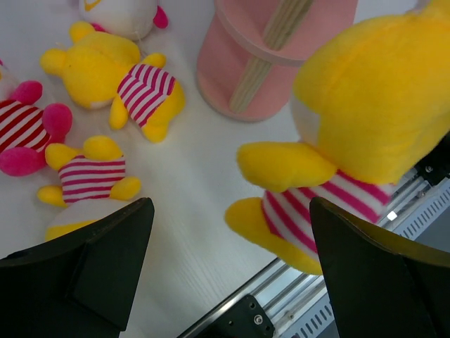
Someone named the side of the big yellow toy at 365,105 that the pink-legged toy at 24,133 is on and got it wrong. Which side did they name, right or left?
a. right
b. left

a

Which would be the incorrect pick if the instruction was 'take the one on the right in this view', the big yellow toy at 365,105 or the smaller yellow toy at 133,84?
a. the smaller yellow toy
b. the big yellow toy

a

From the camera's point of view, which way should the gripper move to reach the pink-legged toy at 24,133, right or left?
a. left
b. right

a

